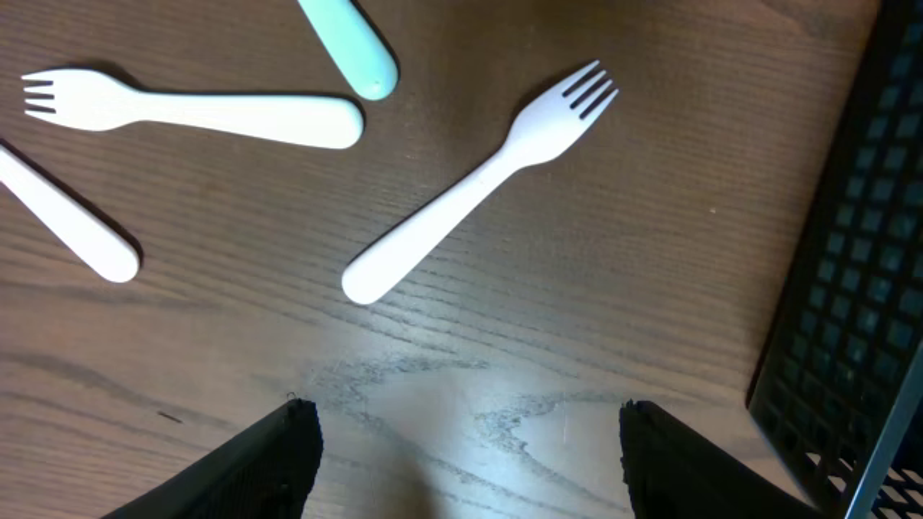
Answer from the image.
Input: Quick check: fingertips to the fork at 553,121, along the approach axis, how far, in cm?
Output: Estimated 14.2 cm.
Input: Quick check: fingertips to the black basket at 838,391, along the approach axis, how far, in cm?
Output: Estimated 7.1 cm.
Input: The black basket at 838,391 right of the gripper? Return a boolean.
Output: true
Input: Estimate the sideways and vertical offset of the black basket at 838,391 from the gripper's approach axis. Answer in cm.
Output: Go 14.8 cm right and 5.4 cm down.
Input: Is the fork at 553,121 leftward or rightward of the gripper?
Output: It's right for the fork at 553,121.
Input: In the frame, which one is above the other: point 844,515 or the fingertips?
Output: The fingertips appear above point 844,515 in the frame.
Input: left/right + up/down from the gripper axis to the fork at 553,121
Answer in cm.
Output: You'd move 3.9 cm right and 3.6 cm up.
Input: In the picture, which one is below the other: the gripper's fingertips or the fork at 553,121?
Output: The gripper's fingertips appear below the fork at 553,121 in the picture.
